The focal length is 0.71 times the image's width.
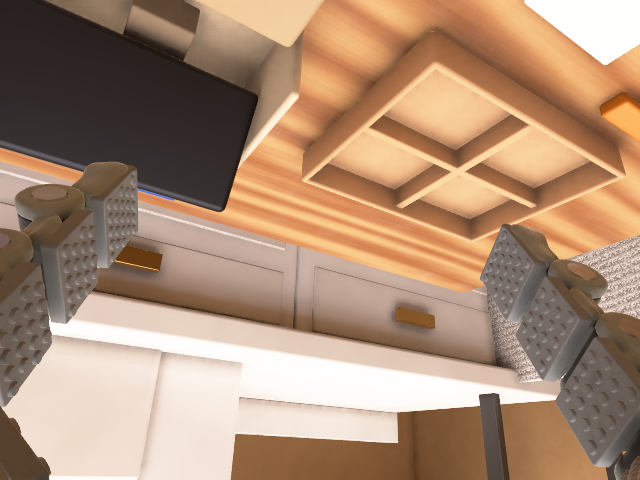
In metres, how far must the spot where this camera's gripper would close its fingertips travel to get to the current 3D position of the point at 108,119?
0.204

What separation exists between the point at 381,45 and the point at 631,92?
0.210m

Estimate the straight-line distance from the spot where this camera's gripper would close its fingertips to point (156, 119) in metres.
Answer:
0.199

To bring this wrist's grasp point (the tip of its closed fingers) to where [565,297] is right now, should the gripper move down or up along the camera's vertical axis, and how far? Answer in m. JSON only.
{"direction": "down", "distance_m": 0.019}

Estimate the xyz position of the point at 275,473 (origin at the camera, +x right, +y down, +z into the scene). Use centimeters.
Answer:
(-24.7, 129.4, 254.4)

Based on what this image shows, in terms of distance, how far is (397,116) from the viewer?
0.397m

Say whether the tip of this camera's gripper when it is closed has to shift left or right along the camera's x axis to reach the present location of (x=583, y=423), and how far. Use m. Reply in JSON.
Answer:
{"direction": "right", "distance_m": 0.059}

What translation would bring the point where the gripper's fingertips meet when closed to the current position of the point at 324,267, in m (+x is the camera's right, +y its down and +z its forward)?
(0.012, 0.080, 1.110)

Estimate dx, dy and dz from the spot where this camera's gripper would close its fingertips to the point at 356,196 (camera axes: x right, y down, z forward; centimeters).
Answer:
(3.7, -4.0, 32.0)

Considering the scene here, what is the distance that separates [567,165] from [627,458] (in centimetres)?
41.7

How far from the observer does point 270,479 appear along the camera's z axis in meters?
2.519

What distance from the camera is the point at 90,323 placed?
83.1 cm

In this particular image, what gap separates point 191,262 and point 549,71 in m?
0.863

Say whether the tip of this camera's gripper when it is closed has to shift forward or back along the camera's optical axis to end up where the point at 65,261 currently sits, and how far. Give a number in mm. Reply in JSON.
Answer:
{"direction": "back", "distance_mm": 48}

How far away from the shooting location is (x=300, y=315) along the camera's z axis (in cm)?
116.6

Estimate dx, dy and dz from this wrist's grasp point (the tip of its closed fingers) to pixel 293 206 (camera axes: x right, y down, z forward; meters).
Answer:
(-0.033, -0.036, 0.410)

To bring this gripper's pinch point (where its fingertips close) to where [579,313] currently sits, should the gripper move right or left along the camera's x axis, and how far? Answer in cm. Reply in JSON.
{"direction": "right", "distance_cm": 6.2}

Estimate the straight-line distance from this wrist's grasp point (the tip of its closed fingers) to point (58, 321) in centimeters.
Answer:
7.8

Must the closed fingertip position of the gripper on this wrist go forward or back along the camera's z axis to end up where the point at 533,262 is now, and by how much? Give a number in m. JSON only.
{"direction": "back", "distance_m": 0.019}

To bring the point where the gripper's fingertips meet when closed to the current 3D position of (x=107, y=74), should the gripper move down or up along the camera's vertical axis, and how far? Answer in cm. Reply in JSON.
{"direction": "up", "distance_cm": 9.8}
